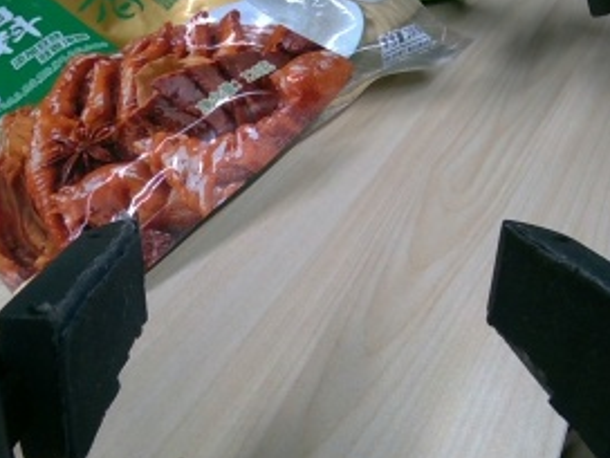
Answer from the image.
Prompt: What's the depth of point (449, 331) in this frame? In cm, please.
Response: 18.7 centimeters

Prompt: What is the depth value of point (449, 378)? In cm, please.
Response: 17.6 centimeters

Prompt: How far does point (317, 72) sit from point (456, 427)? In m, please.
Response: 0.149 meters

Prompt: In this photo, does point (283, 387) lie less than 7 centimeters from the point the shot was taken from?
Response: no

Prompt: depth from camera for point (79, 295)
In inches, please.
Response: 2.7 inches

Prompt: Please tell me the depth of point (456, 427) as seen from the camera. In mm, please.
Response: 166 millimeters

